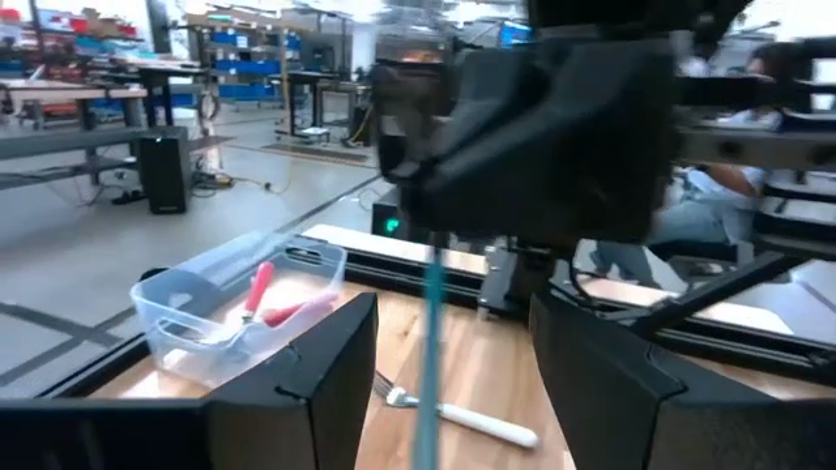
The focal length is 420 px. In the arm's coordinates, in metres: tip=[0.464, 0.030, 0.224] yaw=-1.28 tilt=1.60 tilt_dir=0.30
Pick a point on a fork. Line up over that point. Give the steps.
Fork: at (517, 435)
Going straight down, the gripper lands at: (459, 312)
Gap right in the image: about 0.092 m
Gap up in the image: about 0.194 m (measured parallel to the ground, though from here the point appears below the landing spot)
Image right, in the arm's axes = (cos(yaw), sin(yaw)) = (cos(-1.28), sin(-1.28)) = (0.287, -0.958)
Image up, in the arm's axes = (-sin(yaw), cos(yaw)) = (0.958, 0.287)
Move = gap right * image right + gap up * image up = 0.092 * (0.287, -0.958) + 0.194 * (0.958, 0.287) = (0.212, -0.032) m
Goal = tip + move = (0.464, 0.030) + (0.212, -0.032) = (0.676, -0.002) m
Distance to move = sqrt(0.212^2 + (-0.032)^2) = 0.214 m
Lined up before the move (within 0.02 m)? 0.214 >= 0.02, so no
